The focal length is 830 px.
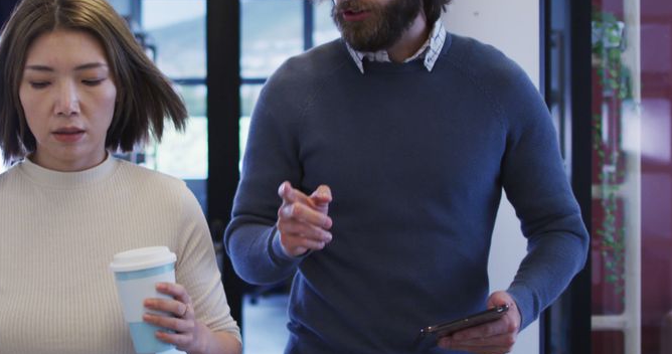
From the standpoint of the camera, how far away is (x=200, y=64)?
3297 mm

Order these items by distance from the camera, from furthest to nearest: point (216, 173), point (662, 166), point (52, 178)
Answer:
1. point (216, 173)
2. point (662, 166)
3. point (52, 178)

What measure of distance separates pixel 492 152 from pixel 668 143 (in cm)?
114

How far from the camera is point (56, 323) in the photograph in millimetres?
1236

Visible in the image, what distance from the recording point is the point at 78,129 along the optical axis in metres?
1.27

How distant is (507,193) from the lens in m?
1.63

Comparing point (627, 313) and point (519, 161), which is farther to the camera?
point (627, 313)

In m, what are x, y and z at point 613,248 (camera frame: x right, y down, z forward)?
(0.83, 0.22, 2.60)

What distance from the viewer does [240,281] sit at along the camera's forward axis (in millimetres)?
3371

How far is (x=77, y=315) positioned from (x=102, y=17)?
18.9 inches

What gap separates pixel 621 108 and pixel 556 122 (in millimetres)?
189

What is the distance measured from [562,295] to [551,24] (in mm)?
829

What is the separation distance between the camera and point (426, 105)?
1.53m

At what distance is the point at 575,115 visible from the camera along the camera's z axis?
8.37 ft

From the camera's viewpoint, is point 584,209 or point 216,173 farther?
point 216,173

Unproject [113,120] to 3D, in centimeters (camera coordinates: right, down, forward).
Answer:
(-39, -10, 141)

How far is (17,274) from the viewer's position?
127 cm

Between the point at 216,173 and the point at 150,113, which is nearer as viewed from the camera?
the point at 150,113

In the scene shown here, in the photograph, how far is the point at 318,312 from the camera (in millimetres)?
1530

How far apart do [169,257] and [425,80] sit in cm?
67

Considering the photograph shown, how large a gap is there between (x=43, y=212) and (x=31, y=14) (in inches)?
12.8

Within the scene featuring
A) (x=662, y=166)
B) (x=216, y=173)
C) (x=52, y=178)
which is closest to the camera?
(x=52, y=178)

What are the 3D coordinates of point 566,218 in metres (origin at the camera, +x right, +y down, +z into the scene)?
(0.42, 0.08, 1.56)
